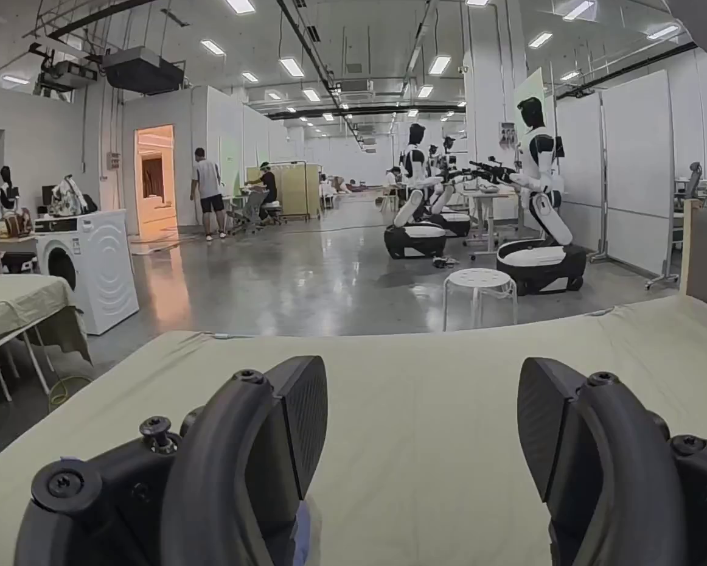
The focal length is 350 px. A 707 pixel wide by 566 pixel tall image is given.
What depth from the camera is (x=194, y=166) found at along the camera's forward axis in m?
6.524

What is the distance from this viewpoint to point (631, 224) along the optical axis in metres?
2.441

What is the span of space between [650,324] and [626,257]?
245.9 cm

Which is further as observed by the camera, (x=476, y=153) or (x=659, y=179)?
(x=476, y=153)

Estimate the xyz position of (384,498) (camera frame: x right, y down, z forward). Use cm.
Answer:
(3.3, 34.8, 49.4)

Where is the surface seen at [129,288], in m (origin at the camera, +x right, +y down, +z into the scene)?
(-1.857, 0.130, 2.548)

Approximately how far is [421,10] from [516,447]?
26.779 ft

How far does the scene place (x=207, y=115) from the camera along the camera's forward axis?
627.8 centimetres

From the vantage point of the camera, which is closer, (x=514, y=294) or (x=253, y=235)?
(x=514, y=294)

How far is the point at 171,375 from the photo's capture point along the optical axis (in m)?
0.894

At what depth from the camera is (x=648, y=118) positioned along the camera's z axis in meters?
1.885

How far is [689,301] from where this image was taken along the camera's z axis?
2.824 feet

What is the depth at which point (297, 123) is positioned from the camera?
7.306 meters

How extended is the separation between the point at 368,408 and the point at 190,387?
18.30 inches

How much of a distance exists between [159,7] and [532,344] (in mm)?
8850

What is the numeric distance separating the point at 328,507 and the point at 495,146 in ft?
20.389

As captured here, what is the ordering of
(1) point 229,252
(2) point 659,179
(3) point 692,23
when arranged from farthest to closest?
(1) point 229,252, (2) point 659,179, (3) point 692,23

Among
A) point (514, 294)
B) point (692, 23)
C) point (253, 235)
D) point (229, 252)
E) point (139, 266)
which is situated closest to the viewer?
point (692, 23)

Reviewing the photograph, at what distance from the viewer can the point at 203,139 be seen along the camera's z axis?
6.436 meters

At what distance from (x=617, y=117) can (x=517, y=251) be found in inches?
68.80

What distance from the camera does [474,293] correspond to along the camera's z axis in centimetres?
151.5

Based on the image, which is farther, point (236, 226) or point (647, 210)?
point (236, 226)

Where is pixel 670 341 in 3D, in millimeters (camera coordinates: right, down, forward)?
(876, 224, 700)
